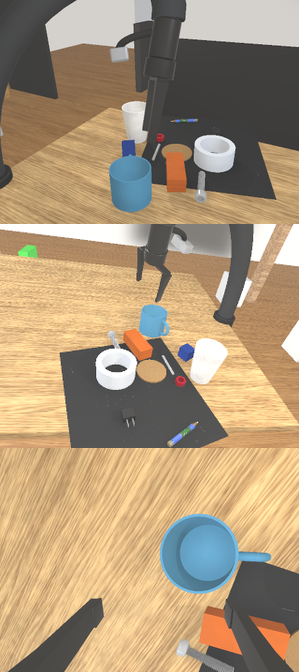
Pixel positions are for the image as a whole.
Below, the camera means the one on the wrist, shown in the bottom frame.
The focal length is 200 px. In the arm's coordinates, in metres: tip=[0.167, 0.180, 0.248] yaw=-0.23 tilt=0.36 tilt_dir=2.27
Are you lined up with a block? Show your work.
Block: at (225, 637)
Spot straight below the gripper: (200, 578)
Gap right in the image ~ 0.042 m
Gap up in the image ~ -0.072 m
Image right, in the arm's axes = (cos(yaw), sin(yaw)) = (cos(-0.23), sin(-0.23)) = (0.974, -0.228)
Image up, in the arm's axes = (-sin(yaw), cos(yaw)) = (0.228, 0.974)
Move = gap right * image right + gap up * image up = 0.042 * (0.974, -0.228) + (-0.072) * (0.228, 0.974) = (0.024, -0.080) m
Goal = tip + move = (0.167, 0.180) + (0.024, -0.080) = (0.191, 0.100) m
Length of the move = sqrt(0.024**2 + (-0.080)**2) = 0.084 m
Lined up (within 0.02 m)? 0.084 >= 0.02, so no
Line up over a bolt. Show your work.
Bolt: at (208, 659)
Spot straight below the gripper: (200, 578)
Gap right in the image ~ 0.017 m
Gap up in the image ~ -0.120 m
Image right, in the arm's axes = (cos(yaw), sin(yaw)) = (cos(-0.23), sin(-0.23)) = (0.974, -0.228)
Image up, in the arm's axes = (-sin(yaw), cos(yaw)) = (0.228, 0.974)
Move = gap right * image right + gap up * image up = 0.017 * (0.974, -0.228) + (-0.120) * (0.228, 0.974) = (-0.011, -0.121) m
Goal = tip + move = (0.167, 0.180) + (-0.011, -0.121) = (0.156, 0.059) m
Length of the move = sqrt((-0.011)**2 + (-0.121)**2) = 0.121 m
Lined up already (within 0.02 m)? 0.121 >= 0.02, so no
